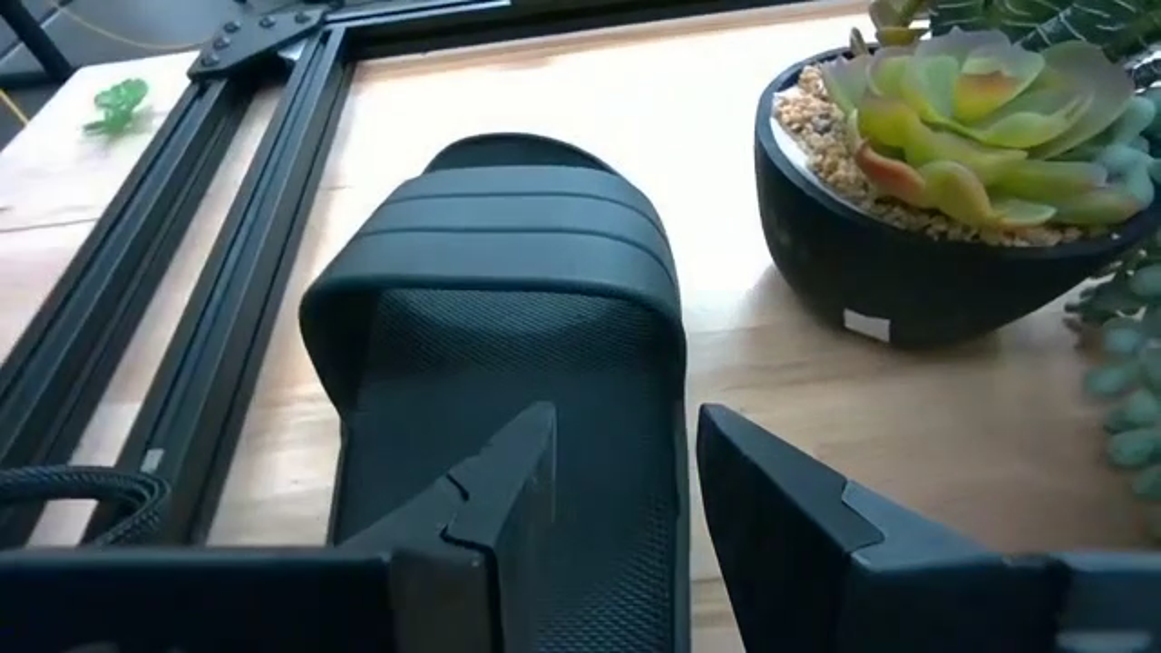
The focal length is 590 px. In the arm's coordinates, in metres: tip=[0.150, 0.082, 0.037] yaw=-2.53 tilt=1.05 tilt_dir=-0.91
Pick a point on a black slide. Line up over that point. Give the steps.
Black slide: pixel (499, 345)
Where the gripper would land: (641, 508)
Error right in the picture ≈ -0.037 m
Error up in the picture ≈ 0.047 m
Picture right, in the arm's axes = (cos(yaw), sin(yaw)) = (cos(-2.53), sin(-2.53)) = (-0.819, -0.574)
Picture up, in the arm's axes = (-sin(yaw), cos(yaw)) = (0.574, -0.819)
Move = error right · picture right + error up · picture up = -0.037 · (-0.819, -0.574) + 0.047 · (0.574, -0.819) = (0.057, -0.017) m
Target = tip + move = (0.150, 0.082) + (0.057, -0.017) = (0.207, 0.065) m
Distance to move = √(0.057² + (-0.017)²) = 0.059 m
Lined up before moving (within 0.02 m)? 0.059 ≥ 0.02, so no
